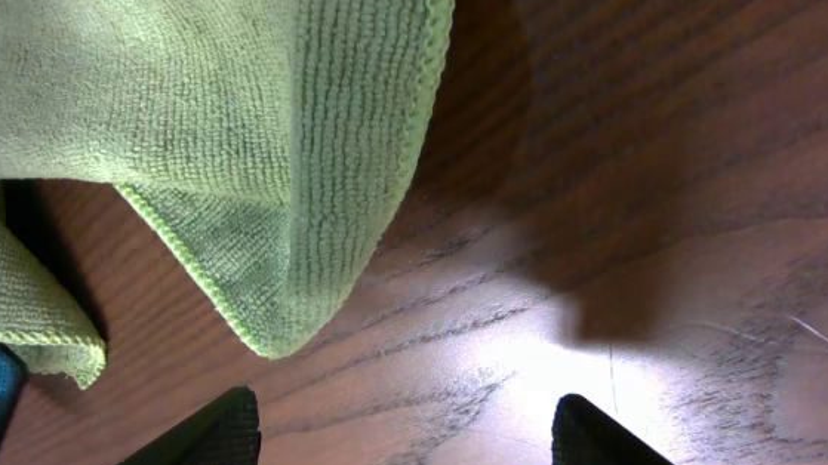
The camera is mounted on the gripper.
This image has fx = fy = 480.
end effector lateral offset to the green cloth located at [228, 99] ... 4.1cm left
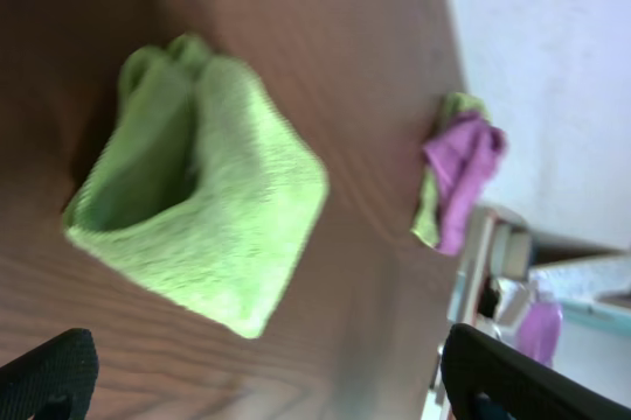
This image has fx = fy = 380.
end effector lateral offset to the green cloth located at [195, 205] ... 2.4cm left
